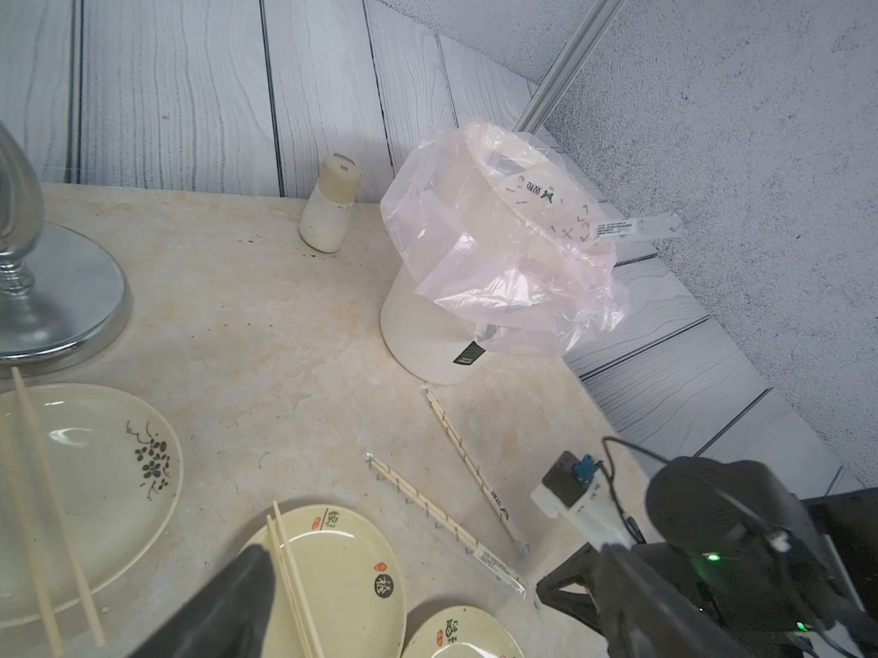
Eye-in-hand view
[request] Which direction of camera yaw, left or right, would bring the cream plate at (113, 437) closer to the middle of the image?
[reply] left
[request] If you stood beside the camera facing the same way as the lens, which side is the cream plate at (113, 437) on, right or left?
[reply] left
